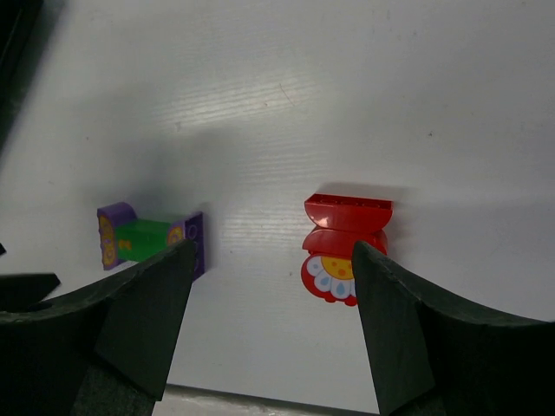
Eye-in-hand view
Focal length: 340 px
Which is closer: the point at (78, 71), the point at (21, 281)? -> point at (21, 281)
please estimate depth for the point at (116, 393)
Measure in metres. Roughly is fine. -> 0.08
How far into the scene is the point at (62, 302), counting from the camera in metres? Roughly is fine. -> 0.08
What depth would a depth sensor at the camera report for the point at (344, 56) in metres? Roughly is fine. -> 0.25
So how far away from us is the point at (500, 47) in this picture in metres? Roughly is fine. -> 0.22
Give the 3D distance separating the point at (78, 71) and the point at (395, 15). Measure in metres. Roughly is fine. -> 0.29
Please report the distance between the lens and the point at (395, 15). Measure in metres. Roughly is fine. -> 0.24
